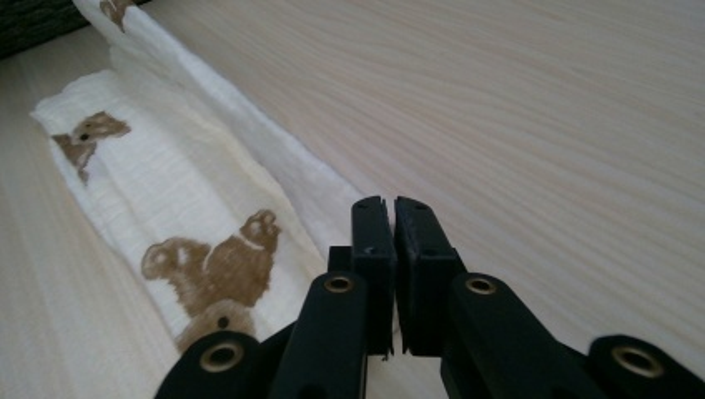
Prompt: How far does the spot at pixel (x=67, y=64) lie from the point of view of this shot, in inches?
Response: 12.1 in

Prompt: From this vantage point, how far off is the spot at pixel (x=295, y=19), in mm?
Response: 317 mm

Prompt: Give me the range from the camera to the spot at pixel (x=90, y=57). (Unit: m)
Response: 0.310 m

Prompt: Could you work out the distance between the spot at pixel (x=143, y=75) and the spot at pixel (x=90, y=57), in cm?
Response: 8.1 cm

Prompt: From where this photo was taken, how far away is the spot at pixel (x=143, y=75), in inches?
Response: 10.8 in

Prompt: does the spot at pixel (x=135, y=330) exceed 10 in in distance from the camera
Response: no

